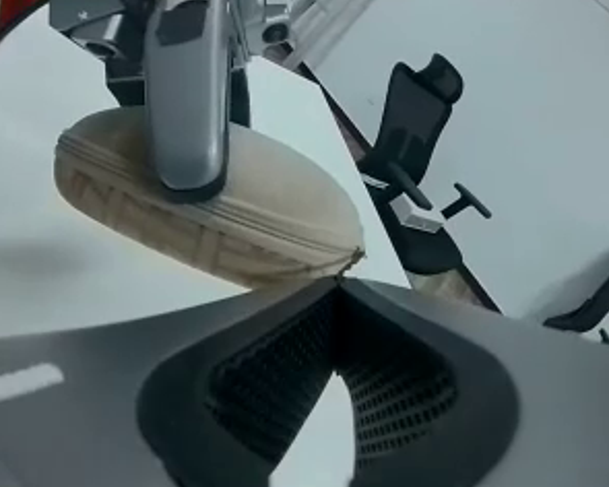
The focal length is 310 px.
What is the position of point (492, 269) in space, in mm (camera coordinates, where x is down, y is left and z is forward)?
(254, -1307, 2055)

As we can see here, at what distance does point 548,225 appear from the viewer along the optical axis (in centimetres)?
173.3

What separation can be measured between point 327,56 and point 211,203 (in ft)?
8.951

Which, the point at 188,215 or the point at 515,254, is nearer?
the point at 188,215

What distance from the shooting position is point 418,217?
1226mm

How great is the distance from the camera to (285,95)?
1.928 feet

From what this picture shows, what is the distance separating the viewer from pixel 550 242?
175.5 centimetres

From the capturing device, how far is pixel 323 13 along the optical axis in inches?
80.87

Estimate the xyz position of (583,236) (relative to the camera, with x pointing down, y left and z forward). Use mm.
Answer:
(93, -1763, 1609)

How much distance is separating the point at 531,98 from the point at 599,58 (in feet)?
1.725

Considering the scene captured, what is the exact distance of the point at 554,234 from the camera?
5.657 feet

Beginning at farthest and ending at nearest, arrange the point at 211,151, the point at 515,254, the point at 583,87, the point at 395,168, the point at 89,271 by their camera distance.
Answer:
the point at 515,254, the point at 583,87, the point at 395,168, the point at 89,271, the point at 211,151

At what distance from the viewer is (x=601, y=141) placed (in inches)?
53.34

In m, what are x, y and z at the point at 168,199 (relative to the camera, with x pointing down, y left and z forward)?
(-0.012, 0.044, 0.098)

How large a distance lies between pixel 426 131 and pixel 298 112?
3.352 ft

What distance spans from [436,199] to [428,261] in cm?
116.7

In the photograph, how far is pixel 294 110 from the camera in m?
0.577

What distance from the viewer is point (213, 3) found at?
0.090 m

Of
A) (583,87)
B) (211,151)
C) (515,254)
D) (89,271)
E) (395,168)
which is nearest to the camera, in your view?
(211,151)

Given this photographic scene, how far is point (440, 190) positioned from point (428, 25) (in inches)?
49.29

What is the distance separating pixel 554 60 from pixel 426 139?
1146 mm

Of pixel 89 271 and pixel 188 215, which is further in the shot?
pixel 89 271
